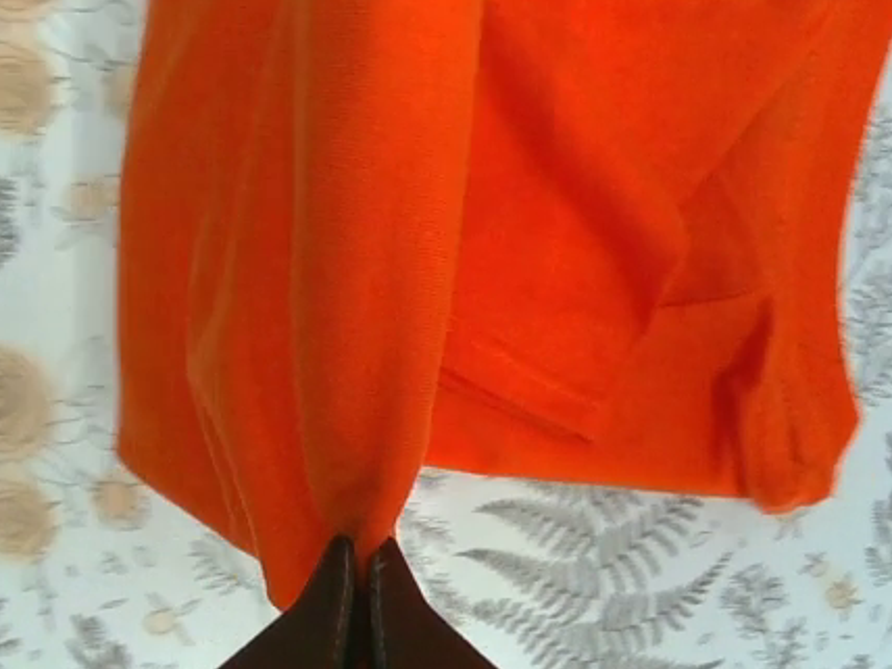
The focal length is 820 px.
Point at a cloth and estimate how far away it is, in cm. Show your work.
Pixel: (488, 209)
Edge pixels: (121, 271), (834, 271)
Size in the image = 834 - 121 = 713 px
Real size ≈ 24.5 cm
Distance from the camera = focal length × real size / size in the image = 820 × 24.5 / 713 = 28.2 cm
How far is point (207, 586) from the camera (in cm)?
30.1
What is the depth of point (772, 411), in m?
0.28
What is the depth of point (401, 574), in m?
0.12
